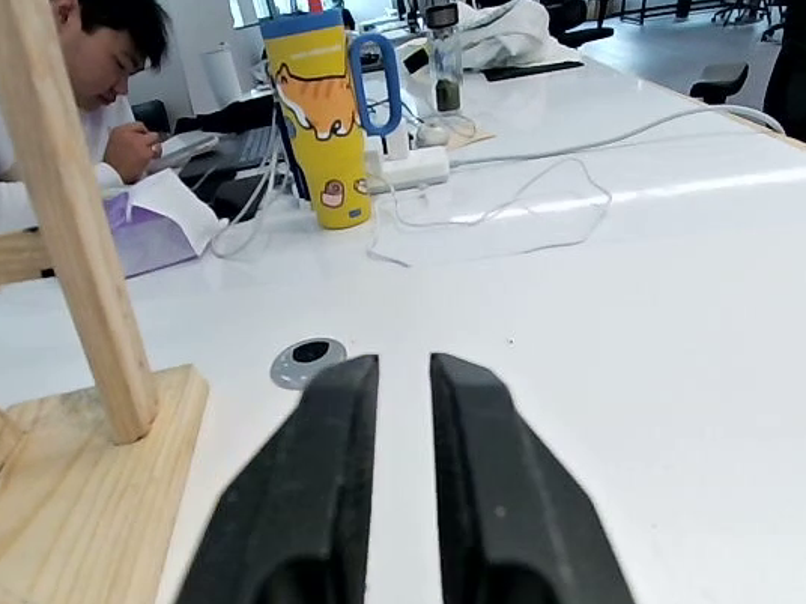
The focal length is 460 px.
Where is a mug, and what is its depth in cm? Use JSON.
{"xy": [315, 74], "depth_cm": 45.8}
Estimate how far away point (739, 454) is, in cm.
22.5
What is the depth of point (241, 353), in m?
0.370
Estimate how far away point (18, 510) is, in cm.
23.9
